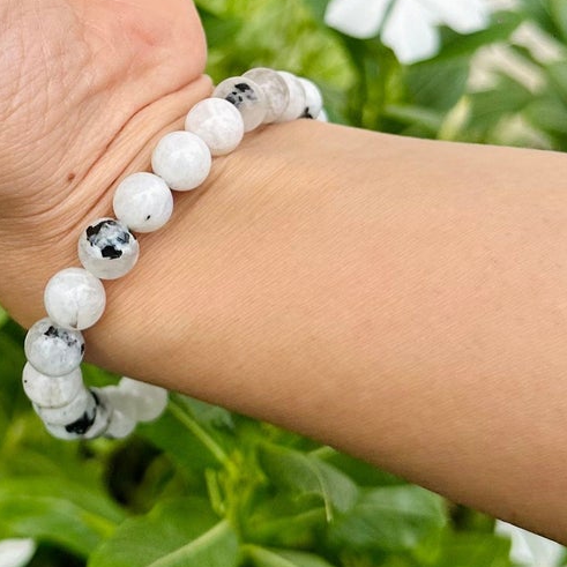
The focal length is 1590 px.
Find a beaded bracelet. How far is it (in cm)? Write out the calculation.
Pixel: (124, 251)
Edge pixels: (44, 424), (258, 67)
Size in pixels = sqrt((258 - 44)^2 + (424 - 67)^2) = 416 px
Physical size ≈ 6.8 cm
Depth = focal length * physical size / size in pixels = 1590 * 6.8 / 416 = 26.0 cm
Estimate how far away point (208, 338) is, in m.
0.248
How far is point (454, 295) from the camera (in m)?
0.229
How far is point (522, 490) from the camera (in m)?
0.219
